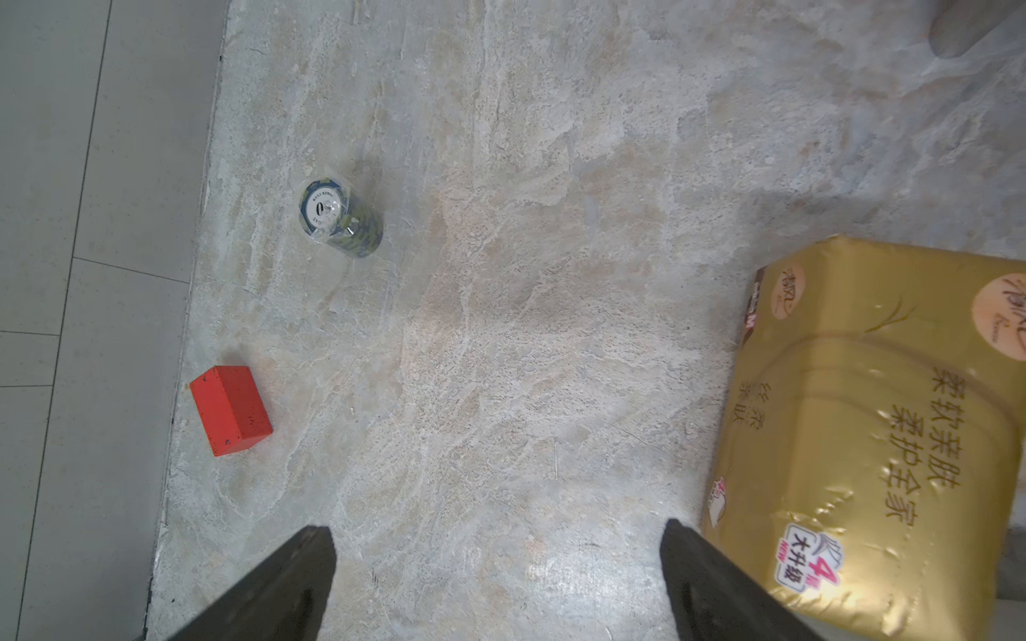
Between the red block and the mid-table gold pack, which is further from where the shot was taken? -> The red block
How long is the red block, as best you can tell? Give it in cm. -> ~6.2 centimetres
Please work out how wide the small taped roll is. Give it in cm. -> ~3.6 centimetres
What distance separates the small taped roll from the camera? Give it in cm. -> ~23.4 centimetres
